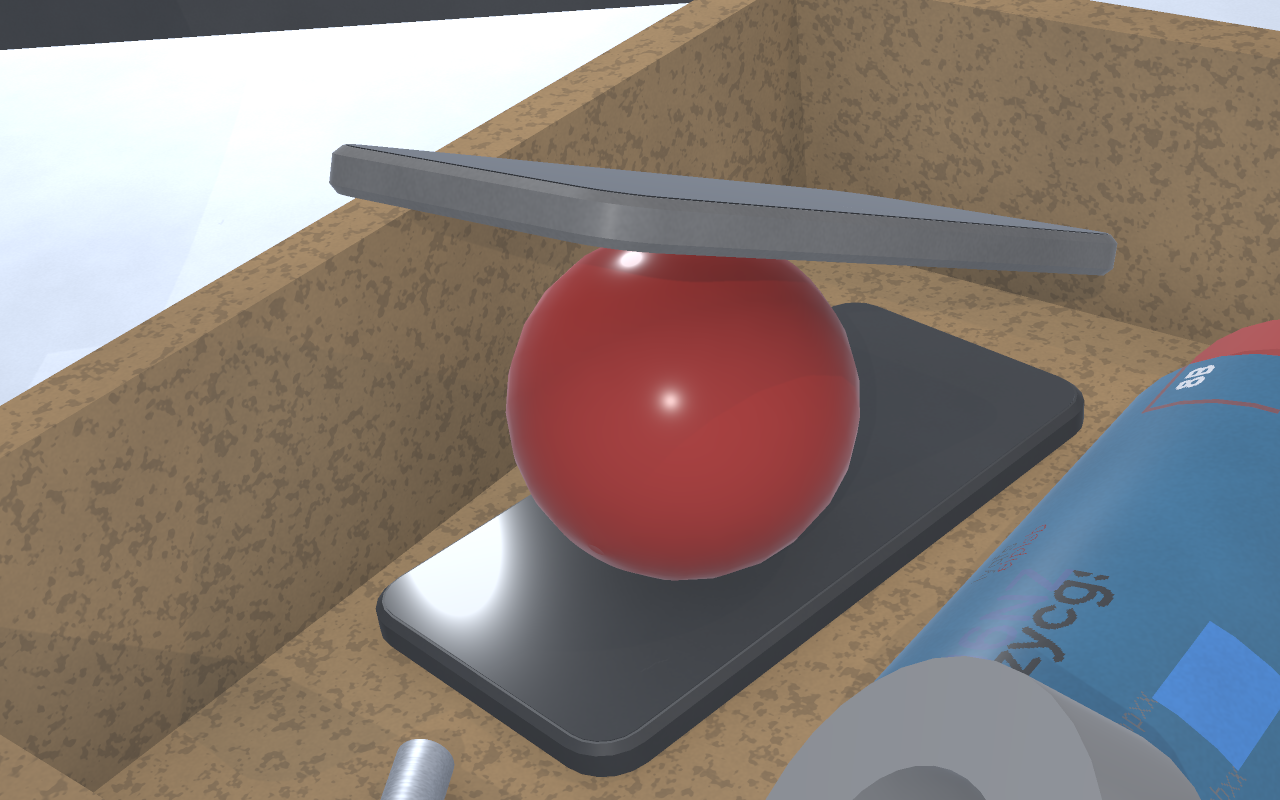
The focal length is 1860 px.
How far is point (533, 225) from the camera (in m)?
0.274
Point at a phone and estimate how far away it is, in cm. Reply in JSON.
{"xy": [704, 641], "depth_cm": 34.6}
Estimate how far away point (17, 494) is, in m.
0.309
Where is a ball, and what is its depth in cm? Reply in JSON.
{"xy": [682, 409], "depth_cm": 32.0}
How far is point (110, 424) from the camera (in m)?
0.320
